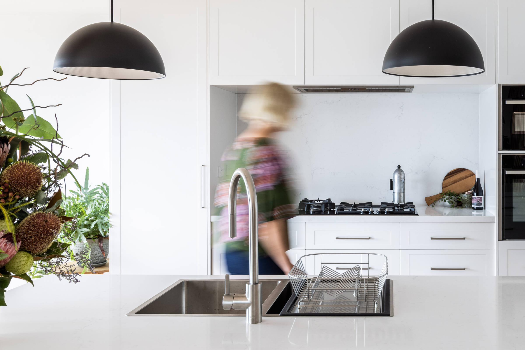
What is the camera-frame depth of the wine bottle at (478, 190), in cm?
309.6
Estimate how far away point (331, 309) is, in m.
1.227
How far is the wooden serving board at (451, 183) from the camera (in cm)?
334.0
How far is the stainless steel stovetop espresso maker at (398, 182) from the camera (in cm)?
325.4
